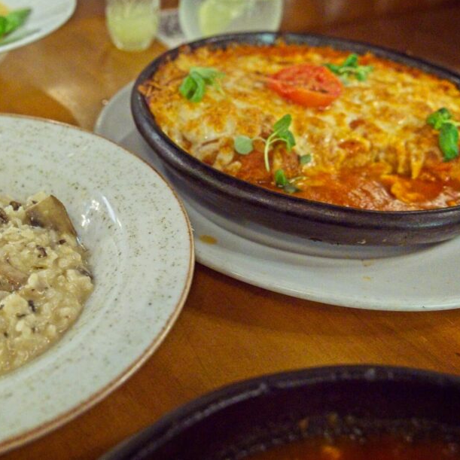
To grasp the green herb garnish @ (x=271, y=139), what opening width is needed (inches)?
1.3
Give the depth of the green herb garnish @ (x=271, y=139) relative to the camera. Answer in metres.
0.449
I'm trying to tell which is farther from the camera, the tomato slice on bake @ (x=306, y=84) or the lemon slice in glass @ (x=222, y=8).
lemon slice in glass
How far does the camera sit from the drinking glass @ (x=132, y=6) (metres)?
0.622
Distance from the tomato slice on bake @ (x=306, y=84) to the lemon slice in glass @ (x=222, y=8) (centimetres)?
16.2
